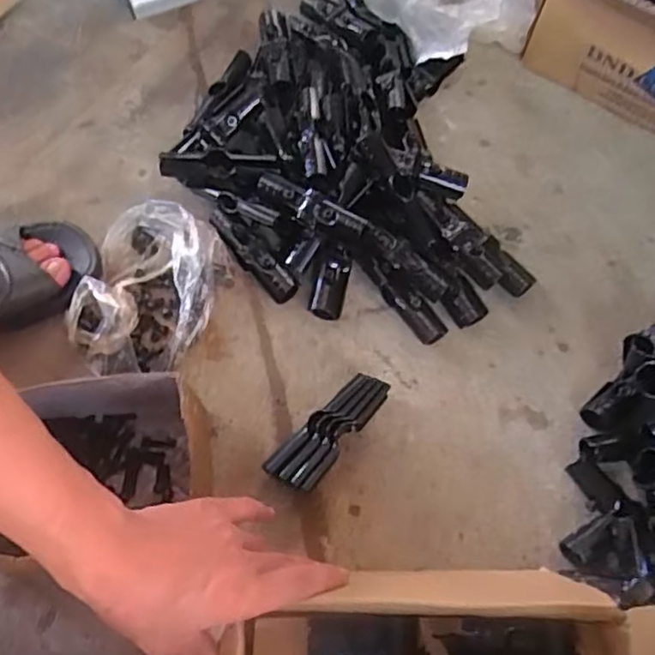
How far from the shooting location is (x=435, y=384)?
2.171 feet

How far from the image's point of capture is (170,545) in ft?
1.375

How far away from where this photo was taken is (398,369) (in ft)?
2.179

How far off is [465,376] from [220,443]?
0.842 feet

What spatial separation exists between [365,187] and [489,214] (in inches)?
6.31

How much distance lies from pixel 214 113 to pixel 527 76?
42.2 cm

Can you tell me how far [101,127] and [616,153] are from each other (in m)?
0.646

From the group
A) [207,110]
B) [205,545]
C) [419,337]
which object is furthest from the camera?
[207,110]

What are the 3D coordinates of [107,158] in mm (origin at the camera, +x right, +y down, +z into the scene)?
(-265, -204, 775)

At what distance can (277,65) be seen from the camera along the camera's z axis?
0.776 meters

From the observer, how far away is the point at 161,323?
67.5cm

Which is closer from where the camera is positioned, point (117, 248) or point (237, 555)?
point (237, 555)

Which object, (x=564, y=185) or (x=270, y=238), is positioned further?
(x=564, y=185)

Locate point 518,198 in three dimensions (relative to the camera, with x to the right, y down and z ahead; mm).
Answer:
(225, -152, 760)

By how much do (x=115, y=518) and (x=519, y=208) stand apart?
22.18 inches

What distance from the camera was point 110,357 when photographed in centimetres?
64.7

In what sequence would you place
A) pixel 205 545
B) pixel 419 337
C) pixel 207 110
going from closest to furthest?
pixel 205 545 < pixel 419 337 < pixel 207 110

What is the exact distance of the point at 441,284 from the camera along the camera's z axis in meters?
0.665

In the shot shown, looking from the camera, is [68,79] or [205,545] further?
[68,79]

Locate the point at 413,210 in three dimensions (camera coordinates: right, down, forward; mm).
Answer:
(93, -127, 698)

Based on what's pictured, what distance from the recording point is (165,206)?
689 mm

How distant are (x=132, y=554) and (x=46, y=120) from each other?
2.004ft

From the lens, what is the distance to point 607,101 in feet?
2.677
